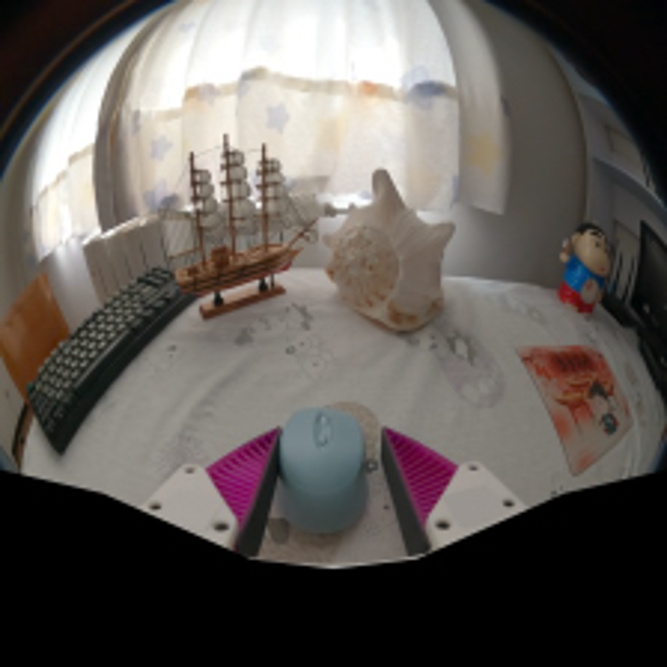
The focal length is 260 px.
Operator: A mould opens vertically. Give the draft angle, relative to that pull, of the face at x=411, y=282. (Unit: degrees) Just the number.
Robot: 15
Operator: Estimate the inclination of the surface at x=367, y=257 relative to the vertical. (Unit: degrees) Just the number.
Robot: 17
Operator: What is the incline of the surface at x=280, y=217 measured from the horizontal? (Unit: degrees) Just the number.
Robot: 86
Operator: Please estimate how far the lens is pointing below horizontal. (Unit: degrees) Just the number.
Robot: 38
